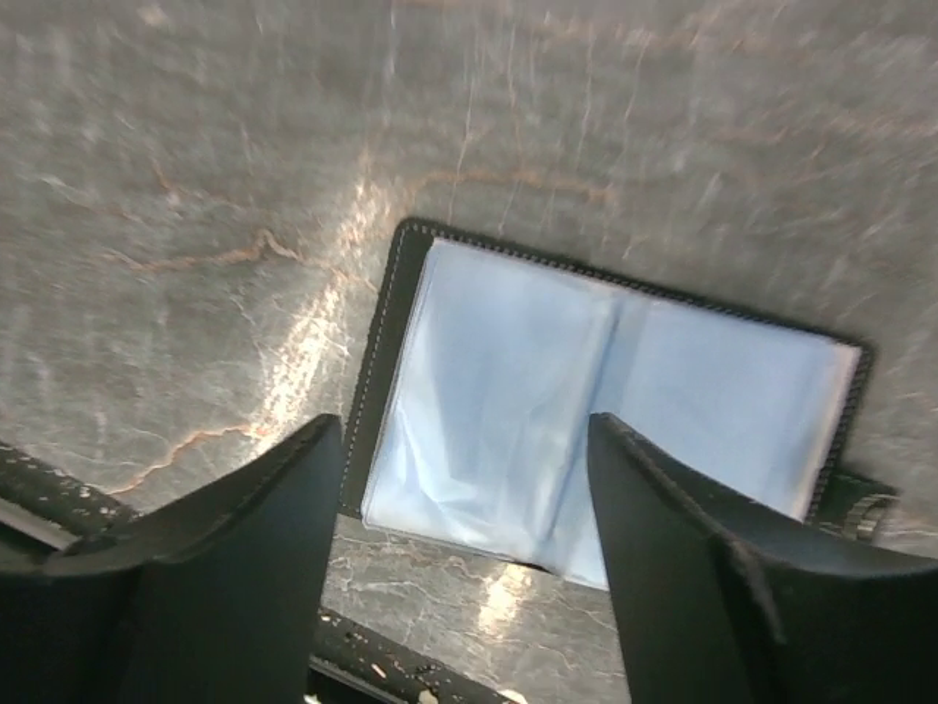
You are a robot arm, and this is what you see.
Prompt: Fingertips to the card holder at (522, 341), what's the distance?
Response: 6.1 cm

